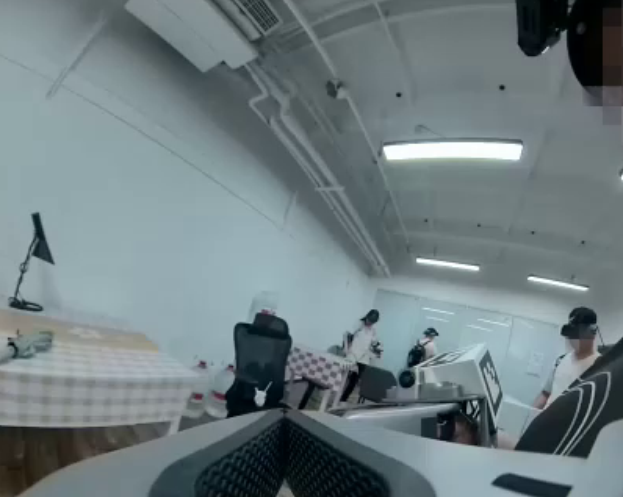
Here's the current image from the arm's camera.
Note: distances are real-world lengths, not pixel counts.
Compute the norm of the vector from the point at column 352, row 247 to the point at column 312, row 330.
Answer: 2059 millimeters
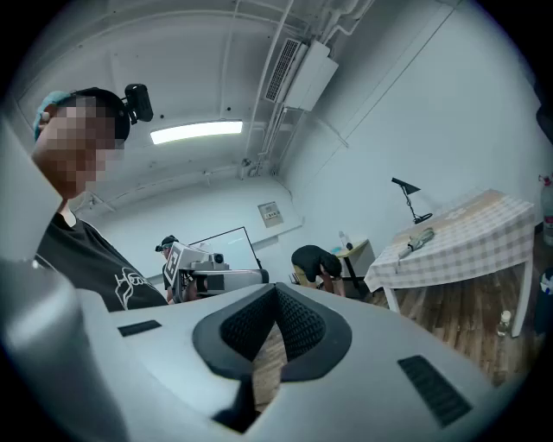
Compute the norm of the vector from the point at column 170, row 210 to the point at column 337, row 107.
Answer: 3546 millimeters
